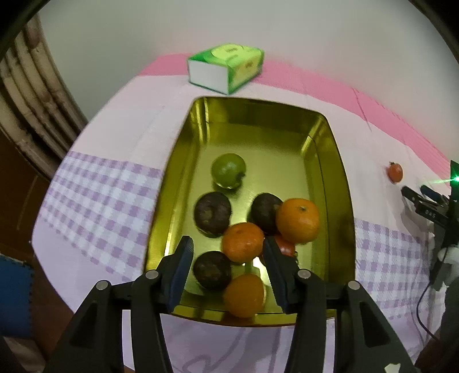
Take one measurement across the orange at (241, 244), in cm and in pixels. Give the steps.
True span ≈ 3.7 cm
Edges: (238, 263), (246, 222)
Span in pixels = √((246 − 238)² + (263 − 222)²) = 42 px
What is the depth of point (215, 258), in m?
0.144
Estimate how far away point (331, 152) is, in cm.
17.8
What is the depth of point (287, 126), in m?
0.226
